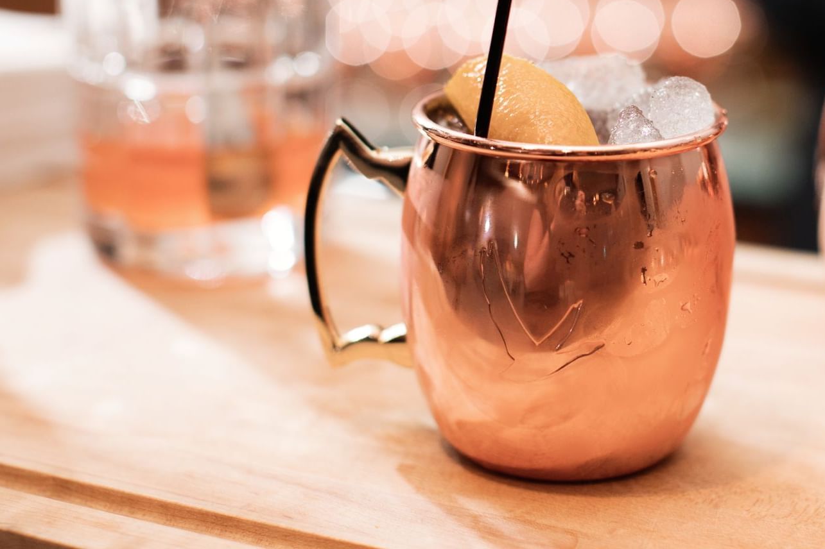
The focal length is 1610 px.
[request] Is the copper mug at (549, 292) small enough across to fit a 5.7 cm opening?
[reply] No
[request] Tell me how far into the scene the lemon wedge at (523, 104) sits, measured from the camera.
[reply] 43.1 cm
